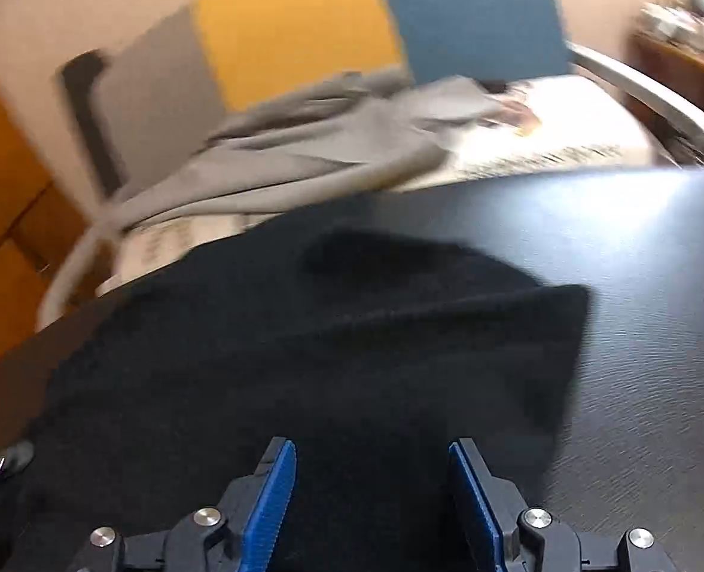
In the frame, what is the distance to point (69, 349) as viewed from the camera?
1.174ft

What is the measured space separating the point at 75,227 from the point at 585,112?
160.8cm

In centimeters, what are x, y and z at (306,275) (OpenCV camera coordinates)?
(-3.0, -0.7, 24.4)

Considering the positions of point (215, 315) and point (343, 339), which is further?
point (215, 315)

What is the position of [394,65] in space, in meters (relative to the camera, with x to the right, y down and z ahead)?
(0.077, -0.452, 0.646)

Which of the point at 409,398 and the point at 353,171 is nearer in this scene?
the point at 409,398

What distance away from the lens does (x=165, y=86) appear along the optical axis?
0.715 metres

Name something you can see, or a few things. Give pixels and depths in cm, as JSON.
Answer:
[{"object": "table", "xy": [670, 300], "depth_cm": 15.9}, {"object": "grey garment", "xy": [310, 138], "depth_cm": 63.5}]

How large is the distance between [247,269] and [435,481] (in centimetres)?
21.0

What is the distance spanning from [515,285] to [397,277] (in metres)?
0.067

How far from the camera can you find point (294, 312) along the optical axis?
0.736 feet

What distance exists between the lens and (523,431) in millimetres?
129

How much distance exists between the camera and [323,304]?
8.67 inches

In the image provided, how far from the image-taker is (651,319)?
0.514ft

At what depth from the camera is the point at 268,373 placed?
0.195 metres

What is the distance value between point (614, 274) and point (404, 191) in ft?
0.602

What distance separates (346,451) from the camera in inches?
5.68

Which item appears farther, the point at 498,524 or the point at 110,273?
the point at 110,273
